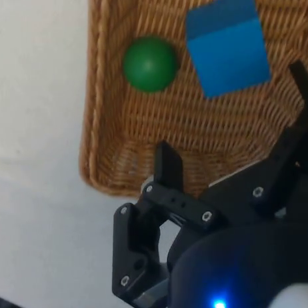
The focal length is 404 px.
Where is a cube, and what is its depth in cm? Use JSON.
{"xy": [227, 48], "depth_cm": 27.4}
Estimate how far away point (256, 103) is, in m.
0.374
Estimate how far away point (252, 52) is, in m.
0.277
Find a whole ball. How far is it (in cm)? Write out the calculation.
Position in the image: (151, 62)
Edge pixels: (139, 91), (160, 38)
Apparent span = √((160 - 139)² + (91 - 38)²) = 57 px
Actual span ≈ 4.3 cm
Depth = focal length × actual span / apparent span = 404 × 4.3 / 57 = 30.5 cm
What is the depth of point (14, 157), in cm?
44.2
